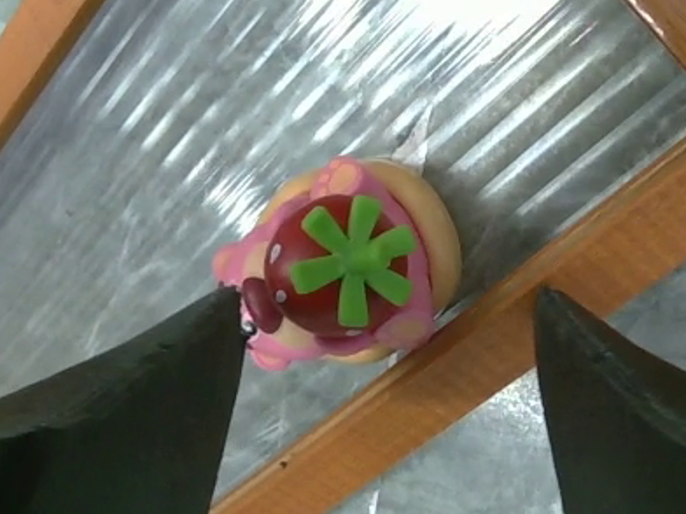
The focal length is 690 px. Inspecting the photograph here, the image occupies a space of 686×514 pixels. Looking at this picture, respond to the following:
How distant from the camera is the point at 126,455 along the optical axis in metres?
0.095

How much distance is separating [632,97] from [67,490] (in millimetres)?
141

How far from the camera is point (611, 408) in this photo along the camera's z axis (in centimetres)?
9.0

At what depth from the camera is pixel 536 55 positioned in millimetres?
168

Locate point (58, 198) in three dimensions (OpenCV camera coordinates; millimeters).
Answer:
(-106, -22, 267)

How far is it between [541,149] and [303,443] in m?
0.101

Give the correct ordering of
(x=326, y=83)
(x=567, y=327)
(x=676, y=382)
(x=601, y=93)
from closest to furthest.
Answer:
(x=676, y=382) → (x=567, y=327) → (x=601, y=93) → (x=326, y=83)

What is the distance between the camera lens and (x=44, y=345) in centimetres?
28.1

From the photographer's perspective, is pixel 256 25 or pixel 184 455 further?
pixel 256 25

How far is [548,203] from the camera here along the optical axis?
17.1 cm

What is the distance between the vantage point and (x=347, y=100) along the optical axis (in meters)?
0.198

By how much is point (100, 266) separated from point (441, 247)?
14.6 centimetres

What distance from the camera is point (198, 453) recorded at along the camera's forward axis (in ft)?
0.411

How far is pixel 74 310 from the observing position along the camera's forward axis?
0.885ft

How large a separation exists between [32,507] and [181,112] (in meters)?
0.174

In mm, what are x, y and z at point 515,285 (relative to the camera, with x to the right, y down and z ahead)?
(40, 7, 157)

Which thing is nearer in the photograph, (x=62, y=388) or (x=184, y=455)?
(x=62, y=388)

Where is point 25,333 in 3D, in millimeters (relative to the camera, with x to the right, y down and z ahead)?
(-125, 30, 287)

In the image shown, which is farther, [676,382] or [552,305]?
[552,305]

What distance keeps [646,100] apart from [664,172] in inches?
1.10

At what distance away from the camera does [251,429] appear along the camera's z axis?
232 mm

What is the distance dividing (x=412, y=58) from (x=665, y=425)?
0.442 feet

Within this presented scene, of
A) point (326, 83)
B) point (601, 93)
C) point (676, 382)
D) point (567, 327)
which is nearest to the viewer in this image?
point (676, 382)
